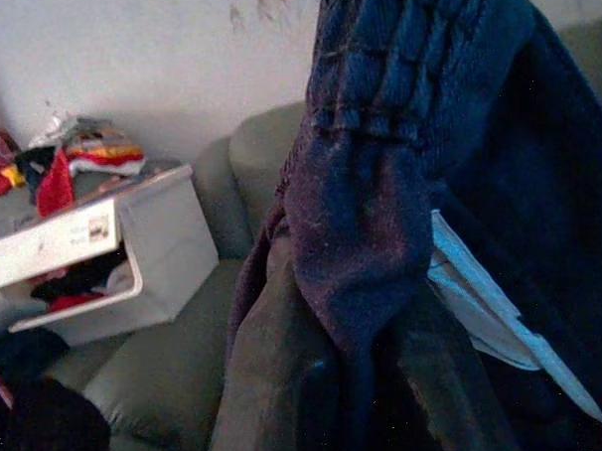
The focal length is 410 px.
Estimate depth: the spot at pixel (155, 178).
[A] 1527 mm
[B] 544 mm
[C] 911 mm
[C]
Kindly provide the distance between the spot at pixel (60, 429) and the spot at pixel (391, 134).
[A] 521 mm
[B] 948 mm
[A]
How far into the scene is the spot at pixel (376, 296), counting from the camera?
[A] 14 mm
[B] 60 mm
[C] 29 mm
[D] 7 mm
[B]
For this image, is the camera closer to the spot at pixel (376, 171) or not, when compared with the spot at pixel (543, 151)?
[A] Yes
[B] No
[A]
Say which is more distant from the camera: the spot at pixel (391, 134) or the spot at pixel (60, 173).
[A] the spot at pixel (391, 134)
[B] the spot at pixel (60, 173)
[B]
How far is the spot at pixel (60, 429) from me, looking through this camera?
[A] 1615 mm
[B] 439 mm
[C] 1046 mm
[D] 678 mm
[B]
How much distance lies between the spot at pixel (60, 173) and the spot at pixel (376, 171), point to point?
[A] 1221 mm
[B] 579 mm
[A]
